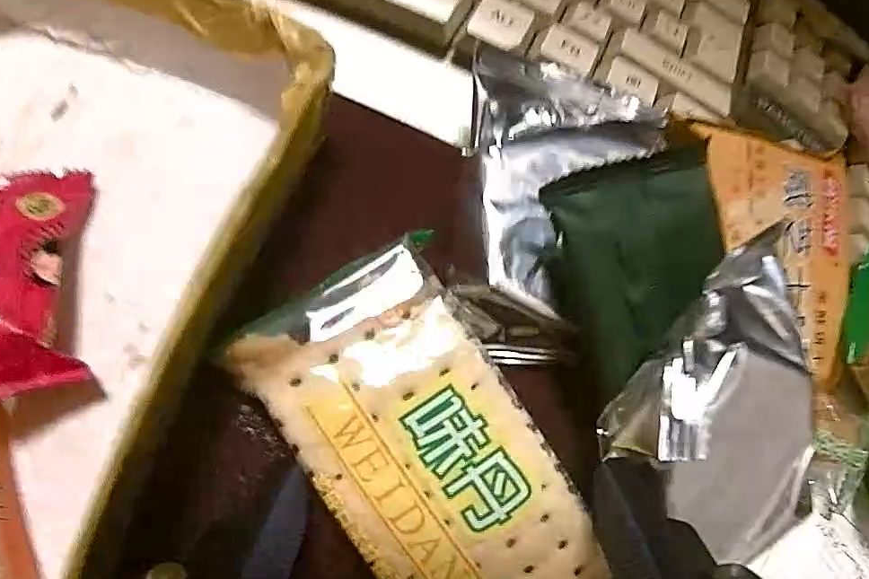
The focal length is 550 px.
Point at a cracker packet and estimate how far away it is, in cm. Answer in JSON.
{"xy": [400, 421], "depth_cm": 11.0}
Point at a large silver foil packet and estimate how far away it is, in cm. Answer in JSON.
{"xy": [545, 126], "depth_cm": 13.7}
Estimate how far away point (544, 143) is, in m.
0.137
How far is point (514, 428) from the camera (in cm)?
11.1
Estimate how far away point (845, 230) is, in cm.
14.6
